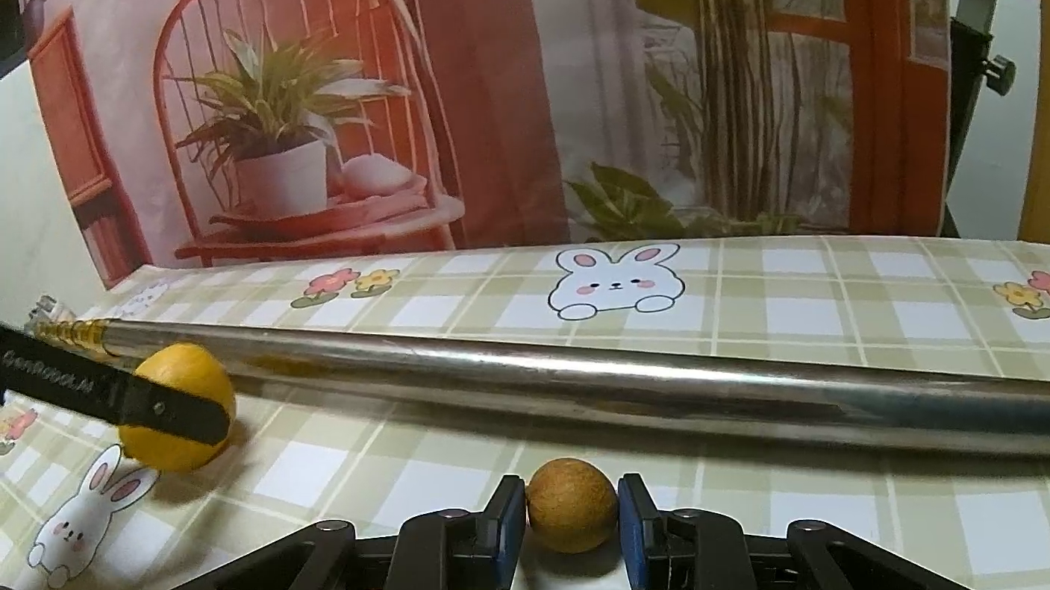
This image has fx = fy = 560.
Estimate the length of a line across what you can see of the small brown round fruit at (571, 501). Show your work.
Physical size ≈ 2.5 cm
Opposite edges: (571, 459), (571, 553)
Size in pixels = 553 − 459 = 94 px
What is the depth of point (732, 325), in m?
0.248
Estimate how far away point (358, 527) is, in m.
0.182
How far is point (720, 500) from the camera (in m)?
0.169
